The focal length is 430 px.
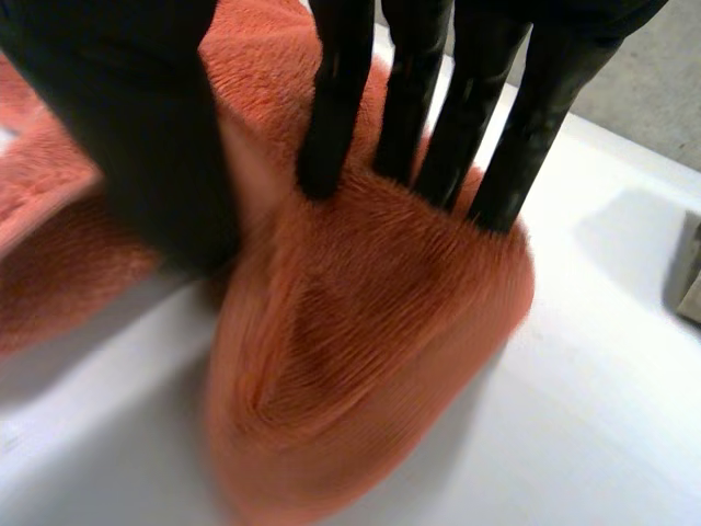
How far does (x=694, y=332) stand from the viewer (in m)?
0.190

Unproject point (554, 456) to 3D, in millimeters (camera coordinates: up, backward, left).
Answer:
(-53, -116, -56)

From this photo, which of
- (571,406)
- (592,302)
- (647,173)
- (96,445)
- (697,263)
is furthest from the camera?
(647,173)

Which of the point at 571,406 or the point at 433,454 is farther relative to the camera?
the point at 571,406

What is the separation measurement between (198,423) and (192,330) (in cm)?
2.5

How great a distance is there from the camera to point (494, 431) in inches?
4.57

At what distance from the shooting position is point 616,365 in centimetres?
15.5

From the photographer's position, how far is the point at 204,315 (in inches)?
4.59

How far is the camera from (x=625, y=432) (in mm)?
131

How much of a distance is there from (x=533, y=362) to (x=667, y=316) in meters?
0.099

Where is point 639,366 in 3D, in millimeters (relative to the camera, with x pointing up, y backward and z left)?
(-40, -158, -108)

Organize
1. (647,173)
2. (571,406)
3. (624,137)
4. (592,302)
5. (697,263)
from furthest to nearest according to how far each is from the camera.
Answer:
(624,137) → (647,173) → (697,263) → (592,302) → (571,406)

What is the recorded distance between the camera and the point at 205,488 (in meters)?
0.088

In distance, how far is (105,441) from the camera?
0.089 meters

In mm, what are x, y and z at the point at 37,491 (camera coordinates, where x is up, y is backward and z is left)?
(-43, -80, 58)

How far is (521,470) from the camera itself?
10.9 cm

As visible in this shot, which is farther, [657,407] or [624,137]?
[624,137]

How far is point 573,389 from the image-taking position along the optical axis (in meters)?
0.138

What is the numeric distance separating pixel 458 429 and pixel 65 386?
9.5 cm

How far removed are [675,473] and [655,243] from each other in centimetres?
18.3

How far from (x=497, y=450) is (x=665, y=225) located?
10.70 inches

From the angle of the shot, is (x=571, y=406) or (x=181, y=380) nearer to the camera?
(x=181, y=380)

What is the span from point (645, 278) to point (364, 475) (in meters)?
0.197
